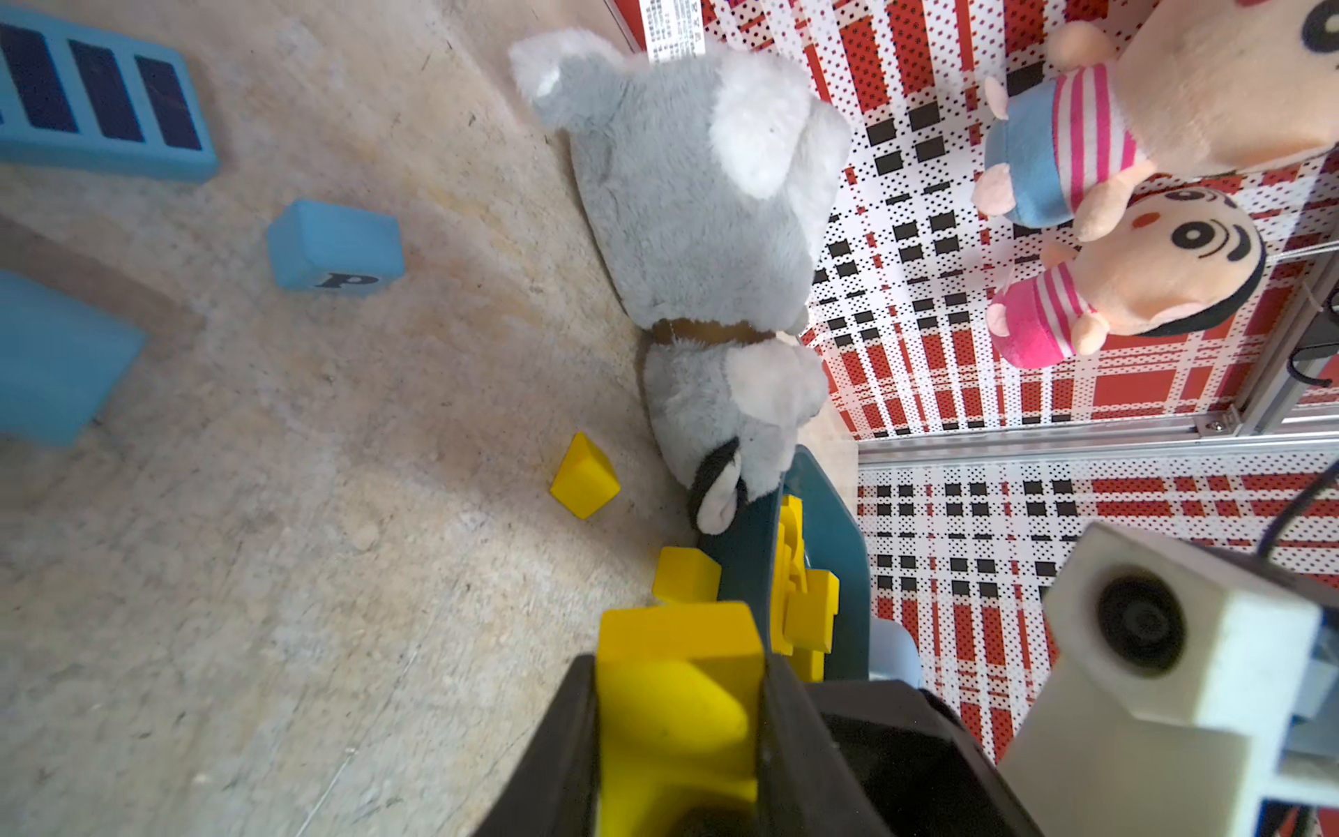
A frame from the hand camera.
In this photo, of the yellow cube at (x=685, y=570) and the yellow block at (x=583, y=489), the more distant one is the yellow cube.
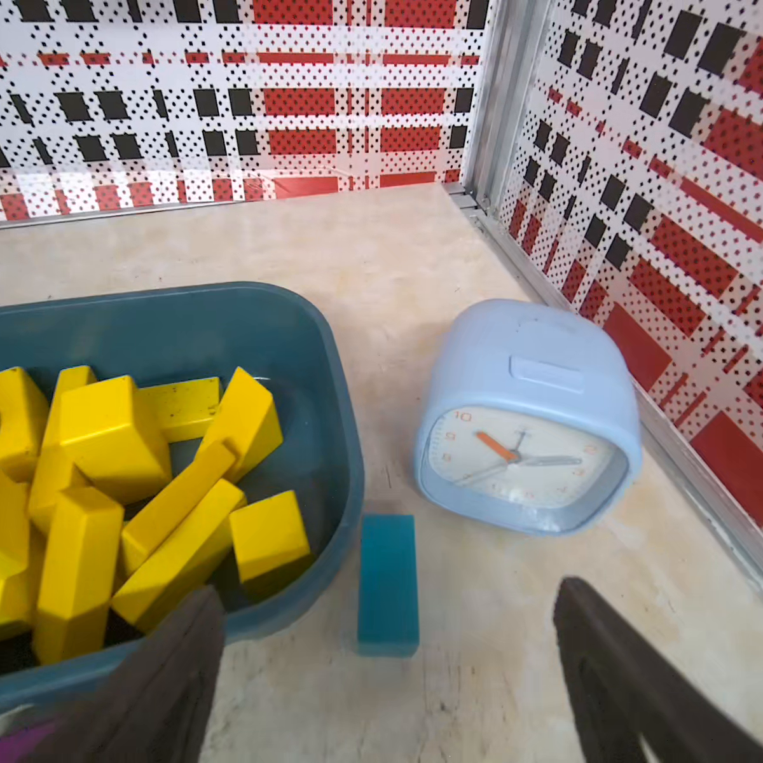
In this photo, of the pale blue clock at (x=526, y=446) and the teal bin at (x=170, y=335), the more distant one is the teal bin.
